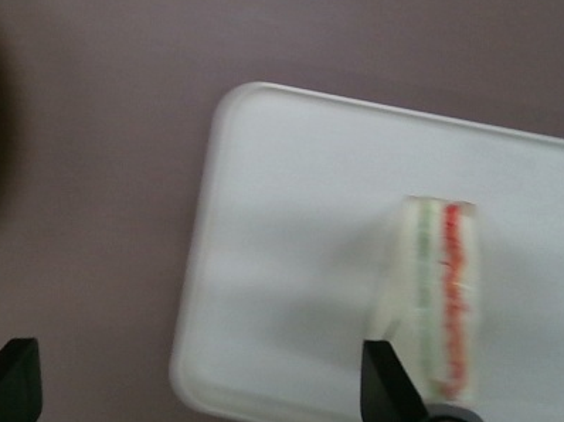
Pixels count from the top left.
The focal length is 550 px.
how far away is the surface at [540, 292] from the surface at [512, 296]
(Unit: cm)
The distance is about 2.1 centimeters.
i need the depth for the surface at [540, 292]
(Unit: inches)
16.9 inches, roughly.
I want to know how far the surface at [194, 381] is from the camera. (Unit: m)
Around 0.458 meters.
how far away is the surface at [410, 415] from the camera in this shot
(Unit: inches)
Its depth is about 4.6 inches.
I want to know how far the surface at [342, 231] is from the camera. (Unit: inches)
About 16.9 inches from the camera.
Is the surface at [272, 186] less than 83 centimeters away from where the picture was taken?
yes
